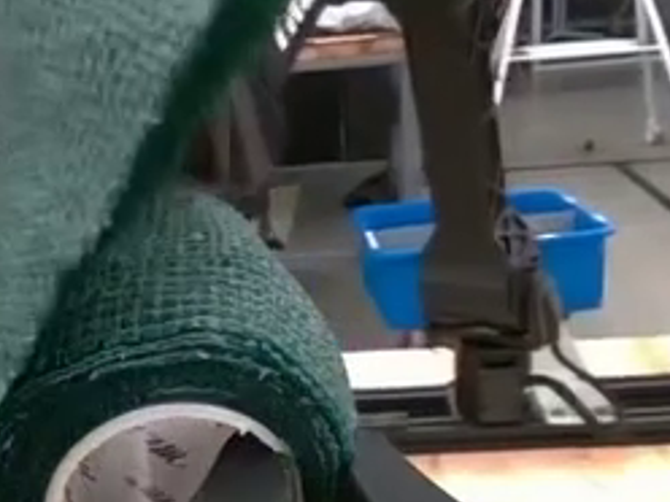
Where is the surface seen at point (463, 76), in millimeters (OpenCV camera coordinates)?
(73, -102, 536)

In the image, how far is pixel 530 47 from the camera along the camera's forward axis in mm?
4754

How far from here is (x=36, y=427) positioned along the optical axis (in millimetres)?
93

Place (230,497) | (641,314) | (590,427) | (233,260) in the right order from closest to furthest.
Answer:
1. (230,497)
2. (233,260)
3. (590,427)
4. (641,314)

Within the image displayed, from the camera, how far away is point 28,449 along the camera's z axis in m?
0.093

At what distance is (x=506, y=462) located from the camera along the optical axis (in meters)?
0.621

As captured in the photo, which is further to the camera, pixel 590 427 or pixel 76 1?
pixel 590 427

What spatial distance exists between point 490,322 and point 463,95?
0.551 ft

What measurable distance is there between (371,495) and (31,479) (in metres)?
0.039

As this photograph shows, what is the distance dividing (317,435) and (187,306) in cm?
2.0

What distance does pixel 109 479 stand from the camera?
9.7 cm

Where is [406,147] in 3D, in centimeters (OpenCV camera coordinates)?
(23.6, -35.7, 313.3)

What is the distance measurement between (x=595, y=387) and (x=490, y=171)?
19.1 cm

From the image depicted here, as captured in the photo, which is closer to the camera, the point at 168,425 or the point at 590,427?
the point at 168,425

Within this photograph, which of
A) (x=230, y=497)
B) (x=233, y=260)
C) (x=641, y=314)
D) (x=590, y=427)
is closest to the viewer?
(x=230, y=497)

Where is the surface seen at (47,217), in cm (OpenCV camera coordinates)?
(-3.3, -0.4, 9.8)

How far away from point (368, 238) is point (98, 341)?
2031 mm

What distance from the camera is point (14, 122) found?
102 millimetres

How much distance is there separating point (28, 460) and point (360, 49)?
228.9 cm

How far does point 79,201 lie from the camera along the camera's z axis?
0.098 m

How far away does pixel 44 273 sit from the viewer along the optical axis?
9.6 cm

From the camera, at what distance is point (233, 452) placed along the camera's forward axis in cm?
9.2

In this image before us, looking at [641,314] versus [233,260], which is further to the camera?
[641,314]
